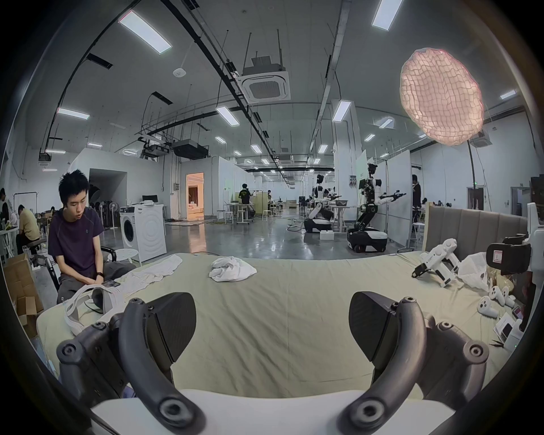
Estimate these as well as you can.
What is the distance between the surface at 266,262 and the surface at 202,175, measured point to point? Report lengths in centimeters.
726.3 cm
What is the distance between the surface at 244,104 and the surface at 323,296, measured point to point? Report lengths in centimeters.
520.7 cm
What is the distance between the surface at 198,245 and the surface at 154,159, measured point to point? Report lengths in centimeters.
590.9 cm
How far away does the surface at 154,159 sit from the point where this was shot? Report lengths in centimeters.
595.6 cm
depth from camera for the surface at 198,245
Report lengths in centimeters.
319.7 cm
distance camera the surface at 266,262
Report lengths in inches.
38.1 in
